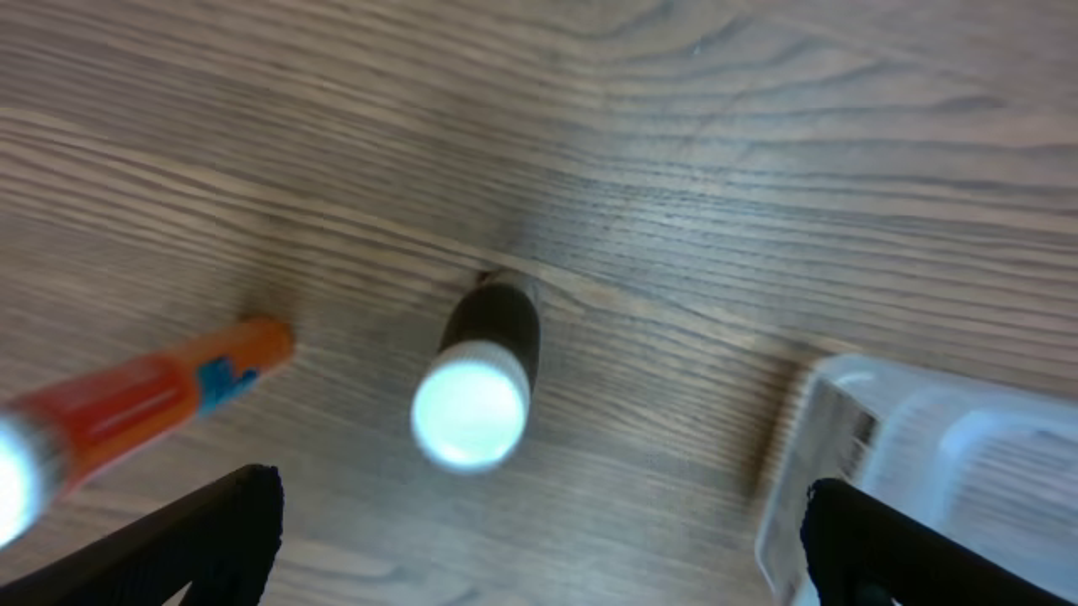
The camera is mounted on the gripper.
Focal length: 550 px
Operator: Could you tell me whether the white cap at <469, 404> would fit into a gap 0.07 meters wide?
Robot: yes
